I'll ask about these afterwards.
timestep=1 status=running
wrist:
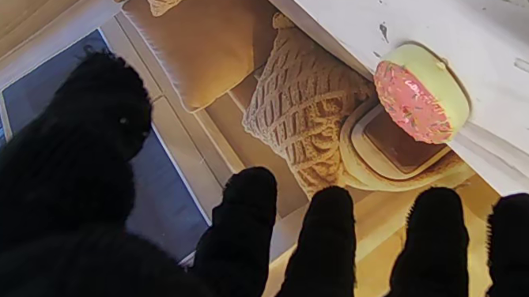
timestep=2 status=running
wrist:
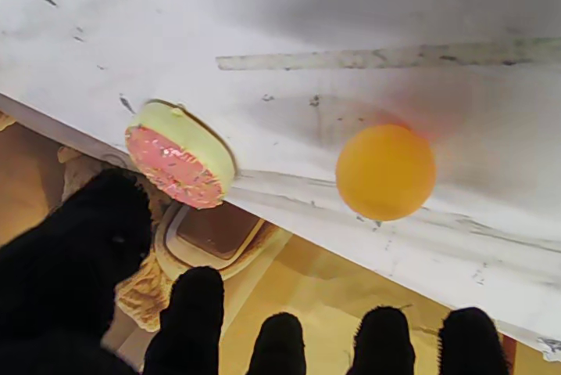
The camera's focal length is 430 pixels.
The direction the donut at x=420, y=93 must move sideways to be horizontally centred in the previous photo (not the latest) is left.
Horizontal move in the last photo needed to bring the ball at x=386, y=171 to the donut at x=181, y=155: left.
